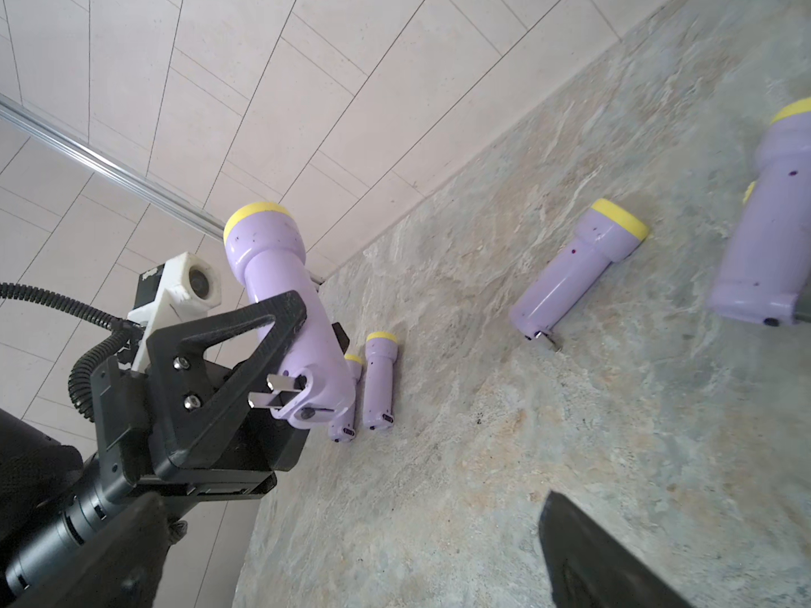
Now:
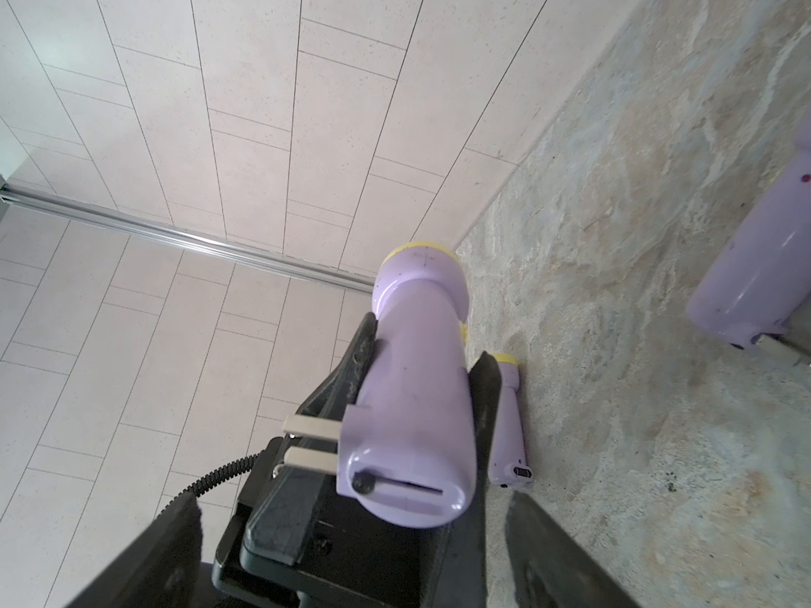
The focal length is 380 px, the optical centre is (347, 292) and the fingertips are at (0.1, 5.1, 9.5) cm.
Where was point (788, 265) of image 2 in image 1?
[558, 295]
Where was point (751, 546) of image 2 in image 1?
[511, 448]
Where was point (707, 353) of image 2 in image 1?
[513, 343]
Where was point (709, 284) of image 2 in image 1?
[522, 300]
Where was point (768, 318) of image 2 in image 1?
[544, 323]
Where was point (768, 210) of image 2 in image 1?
[556, 264]
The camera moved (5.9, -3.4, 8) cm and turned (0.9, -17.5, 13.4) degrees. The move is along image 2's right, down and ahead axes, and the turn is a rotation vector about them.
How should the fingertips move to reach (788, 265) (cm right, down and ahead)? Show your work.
Match in image 1: (558, 295)
Lens distortion: small
Without the rotation = (558, 295) rotated by (-0.9, 17.5, -13.4) degrees = (740, 224)
Disparity in x = 740 - 788 = -48 px
Pixels from centre = 740 - 347 = 393 px
Depth = (focal length × move right - pixels from centre × move ahead) / disparity = (380 × 5.9 - 393 × 8) / (-48) = (2242 - 3144) / (-48) = -902 / (-48) = 18.8 cm
Right of the camera = (x - centre x) × depth / focal length = (788 - 347) × 18.8 / 380 = 21.8 cm
Down from the camera = (y - centre y) × depth / focal length = (265 - 292) × 18.8 / 380 = -1.3 cm
From the fingertips = (right, down, depth) - fingertips = (21.8, -1.3, 18.8) - (0.1, 5.1, 9.5) = (21.7, -6.4, 9.3) cm
Between the fingers? no
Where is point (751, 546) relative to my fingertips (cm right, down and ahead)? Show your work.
Match in image 1: (511, 448)
Lens distortion: small
Without the rotation = (511, 448) rotated by (-0.9, 17.5, -13.4) degrees = (721, 424)
Disparity in y = 424 - 546 = -122 px
Pixels from centre = 424 - 292 = 132 px
Depth = (focal length × move down - pixels from centre × move ahead) / disparity = (380 × (-3.4) - 132 × 8) / (-122) = (-1292 - 1056) / (-122) = -2348 / (-122) = 19.2 cm
Right of the camera ≈ 20.6 cm
Down from the camera ≈ 11.9 cm
From the fingertips = (right, down, depth) - fingertips = (20.6, 11.9, 19.2) - (0.1, 5.1, 9.5) = (20.5, 6.8, 9.7) cm
Between the fingers? no
